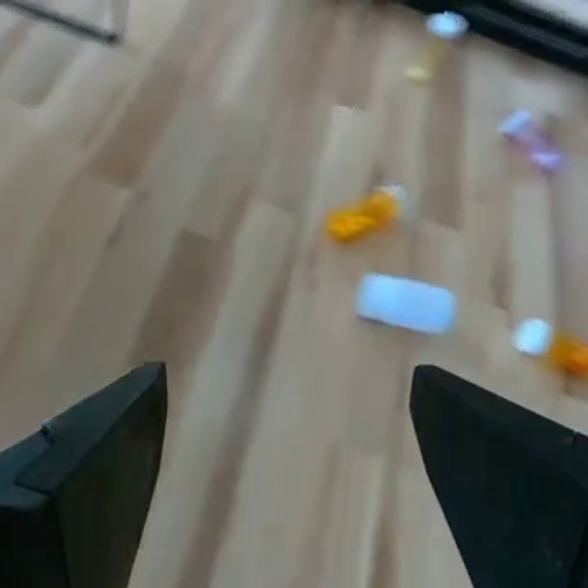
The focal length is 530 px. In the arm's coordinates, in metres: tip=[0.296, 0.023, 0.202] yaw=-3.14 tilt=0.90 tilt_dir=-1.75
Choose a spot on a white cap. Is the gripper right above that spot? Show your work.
White cap: pixel (533, 337)
Spot straight below the gripper: (183, 525)
Offset right in the image ≈ 0.252 m
Offset up in the image ≈ 0.137 m
Image right, in the arm's axes = (cos(yaw), sin(yaw)) = (cos(-3.14), sin(-3.14)) = (-1.000, -0.002)
Image up, in the arm's axes = (-sin(yaw), cos(yaw)) = (0.002, -1.000)
Move = offset right × image right + offset up × image up = 0.252 × (-1.000, -0.002) + 0.137 × (0.002, -1.000) = (-0.252, -0.138) m
Goal = tip + move = (0.296, 0.023) + (-0.252, -0.138) = (0.044, -0.115) m
Length of the move = √((-0.252)² + (-0.138)²) = 0.287 m
Lined up (within 0.02 m)? 0.287 ≥ 0.02, so no
